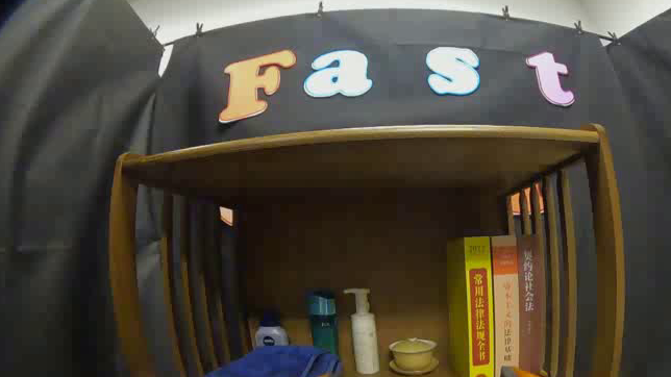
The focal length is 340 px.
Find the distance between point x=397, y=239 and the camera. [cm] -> 67.4 cm
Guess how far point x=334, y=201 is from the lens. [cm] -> 70.9 cm
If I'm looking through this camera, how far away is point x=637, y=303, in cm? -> 58.1 cm
